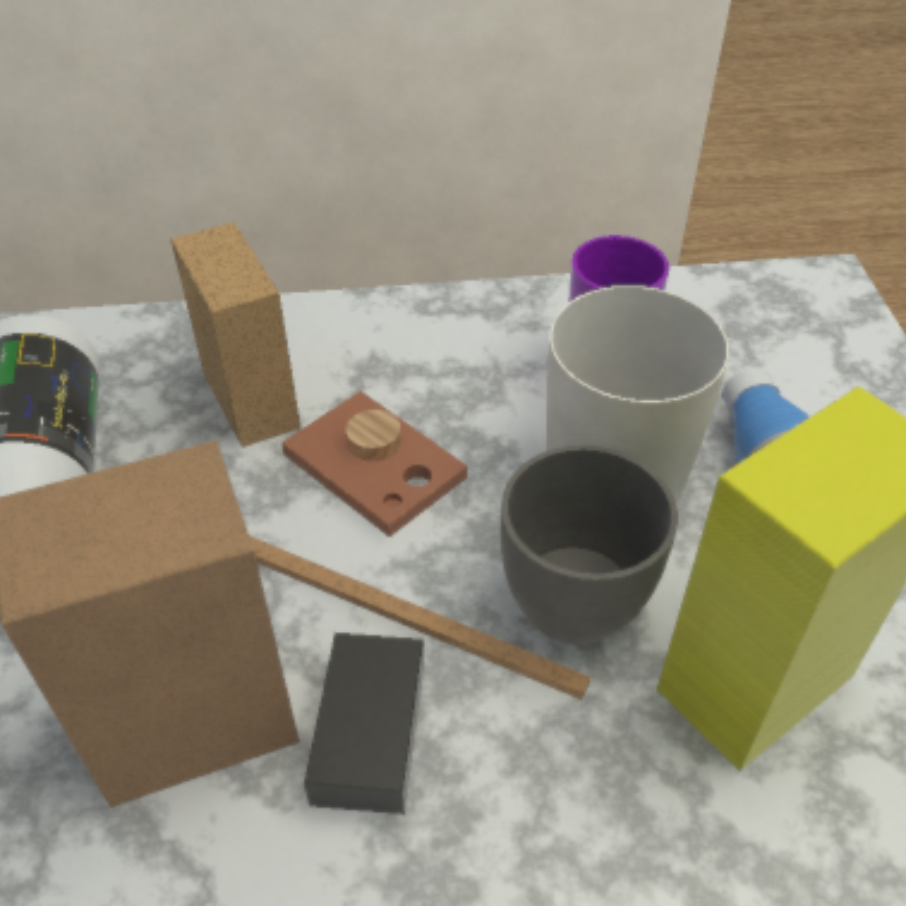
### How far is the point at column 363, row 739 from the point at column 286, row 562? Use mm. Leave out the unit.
120

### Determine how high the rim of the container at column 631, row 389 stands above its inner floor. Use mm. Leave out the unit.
95

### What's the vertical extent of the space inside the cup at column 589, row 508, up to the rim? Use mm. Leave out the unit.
63

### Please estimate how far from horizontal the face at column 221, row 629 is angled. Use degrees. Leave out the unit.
90

